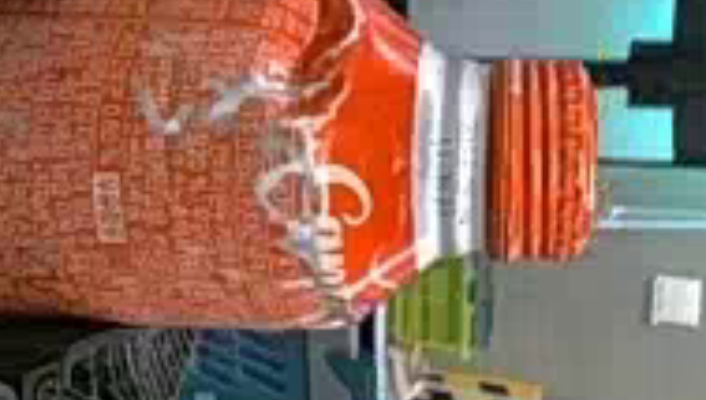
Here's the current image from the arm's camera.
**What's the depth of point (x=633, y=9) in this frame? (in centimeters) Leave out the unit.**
199.2

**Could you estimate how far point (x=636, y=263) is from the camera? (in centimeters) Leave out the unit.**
208.0

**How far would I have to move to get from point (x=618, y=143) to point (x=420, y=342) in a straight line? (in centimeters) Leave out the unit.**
73.0

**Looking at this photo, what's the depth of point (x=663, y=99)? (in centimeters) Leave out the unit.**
126.8

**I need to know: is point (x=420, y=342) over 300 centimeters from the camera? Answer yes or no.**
no

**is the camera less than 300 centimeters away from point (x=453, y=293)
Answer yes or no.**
yes

